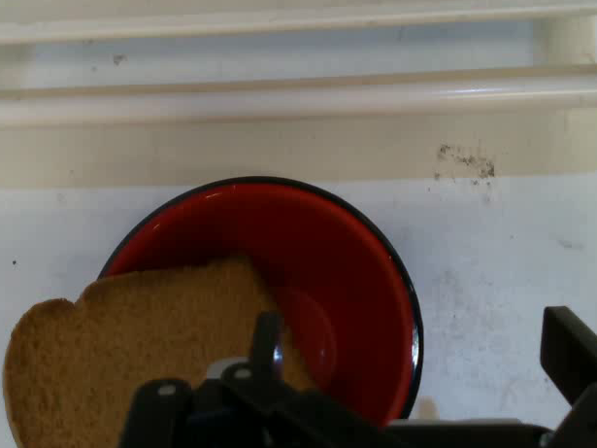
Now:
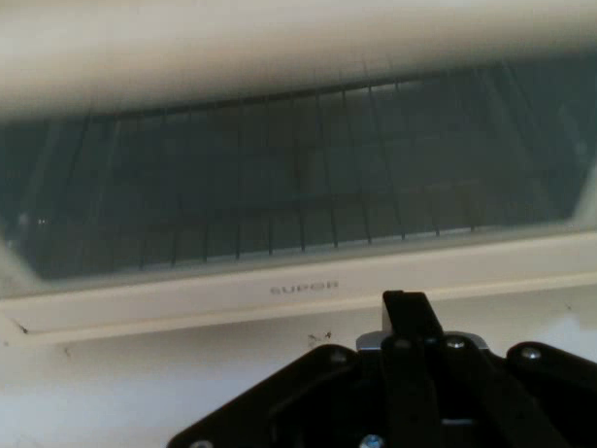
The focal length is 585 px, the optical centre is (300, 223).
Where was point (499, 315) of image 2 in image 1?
out of view
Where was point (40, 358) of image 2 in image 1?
out of view
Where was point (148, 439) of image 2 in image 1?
out of view
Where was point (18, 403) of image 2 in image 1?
out of view
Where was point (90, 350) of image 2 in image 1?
out of view
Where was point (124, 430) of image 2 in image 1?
out of view
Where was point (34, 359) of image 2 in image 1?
out of view
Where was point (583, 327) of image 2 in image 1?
out of view
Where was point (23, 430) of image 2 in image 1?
out of view
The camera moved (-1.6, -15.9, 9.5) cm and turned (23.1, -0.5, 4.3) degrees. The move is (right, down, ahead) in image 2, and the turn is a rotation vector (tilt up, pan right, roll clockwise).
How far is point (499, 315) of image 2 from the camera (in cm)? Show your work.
Match in image 1: out of view, so can't triangulate
Estimated depth ≈ 41.1 cm
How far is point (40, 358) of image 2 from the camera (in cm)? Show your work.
Match in image 1: out of view, so can't triangulate
Estimated depth ≈ 44.0 cm
